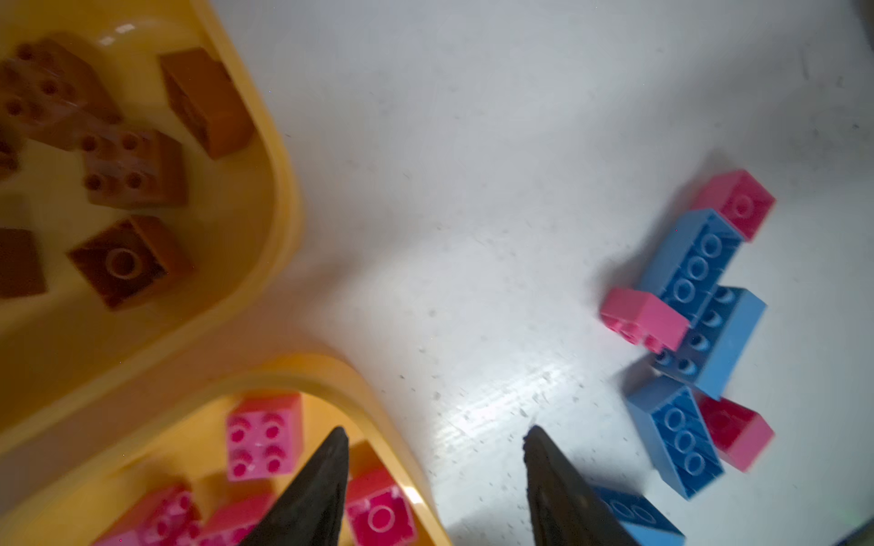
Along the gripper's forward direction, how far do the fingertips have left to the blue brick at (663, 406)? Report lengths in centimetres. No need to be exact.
7
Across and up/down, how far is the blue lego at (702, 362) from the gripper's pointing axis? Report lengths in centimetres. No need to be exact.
16 to the right; 4 down
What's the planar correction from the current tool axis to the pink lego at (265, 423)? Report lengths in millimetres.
84 to the left; 45 down
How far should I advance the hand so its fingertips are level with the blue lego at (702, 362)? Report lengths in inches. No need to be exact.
3
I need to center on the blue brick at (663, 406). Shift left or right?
right
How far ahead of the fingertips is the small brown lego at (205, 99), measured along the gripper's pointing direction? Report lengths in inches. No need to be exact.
3
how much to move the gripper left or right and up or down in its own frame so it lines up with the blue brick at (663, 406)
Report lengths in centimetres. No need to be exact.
15 to the right; 7 down
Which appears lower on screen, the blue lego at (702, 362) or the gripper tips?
The gripper tips
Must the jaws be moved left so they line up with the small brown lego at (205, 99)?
Yep
